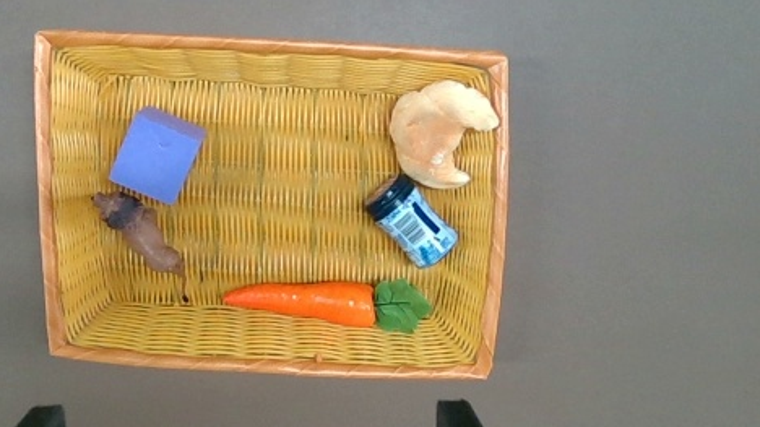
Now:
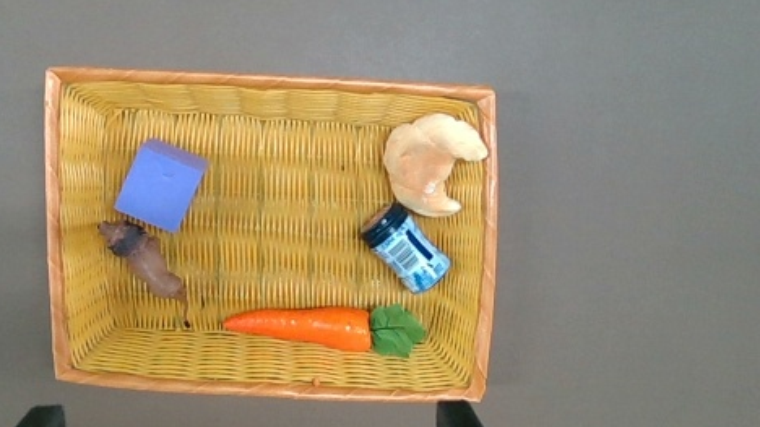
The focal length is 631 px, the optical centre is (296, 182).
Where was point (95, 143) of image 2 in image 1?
[88, 111]
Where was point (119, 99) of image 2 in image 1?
[113, 65]
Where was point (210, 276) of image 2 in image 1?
[209, 250]
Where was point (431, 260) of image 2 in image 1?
[438, 234]
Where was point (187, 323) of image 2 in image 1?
[185, 298]
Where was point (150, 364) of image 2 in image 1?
[147, 340]
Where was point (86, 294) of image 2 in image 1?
[81, 268]
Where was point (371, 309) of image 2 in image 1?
[375, 284]
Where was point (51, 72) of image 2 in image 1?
[40, 35]
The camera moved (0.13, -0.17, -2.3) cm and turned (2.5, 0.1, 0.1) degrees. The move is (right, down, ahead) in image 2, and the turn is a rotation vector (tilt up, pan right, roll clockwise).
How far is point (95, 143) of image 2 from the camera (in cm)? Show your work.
Same point in image 1: (88, 111)
Lens distortion: small
Without the rotation = (88, 111) rotated by (-2.5, -0.1, -0.1) degrees = (87, 139)
Shift in x = 87 − 95 = -8 px, too small to triangulate
Depth ≈ 58.1 cm
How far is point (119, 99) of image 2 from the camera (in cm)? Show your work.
Same point in image 1: (113, 65)
Lens distortion: small
Without the rotation = (113, 65) rotated by (-2.5, -0.1, -0.1) degrees = (113, 94)
Shift in x = 113 − 119 = -6 px, too small to triangulate
Depth ≈ 56.7 cm
